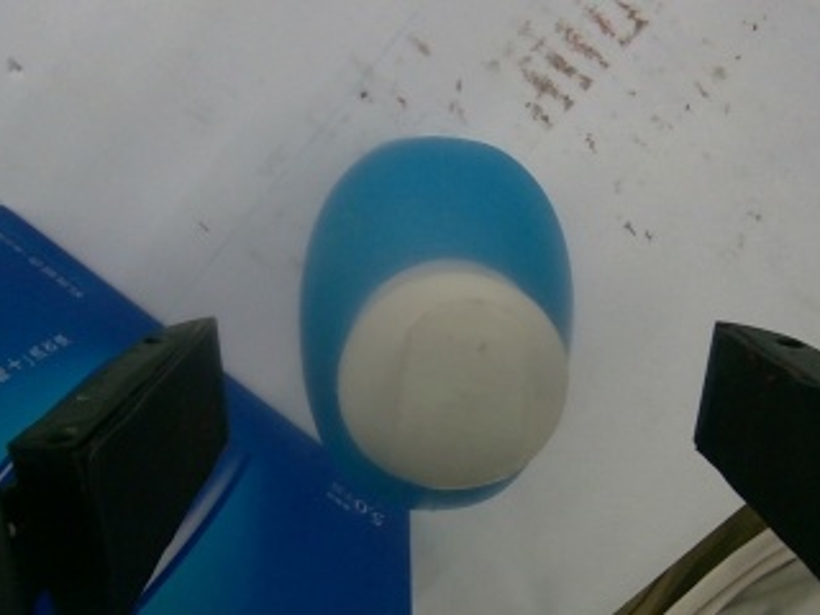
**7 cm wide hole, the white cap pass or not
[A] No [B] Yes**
B

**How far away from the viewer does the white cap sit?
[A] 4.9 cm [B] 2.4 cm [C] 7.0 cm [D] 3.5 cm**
C

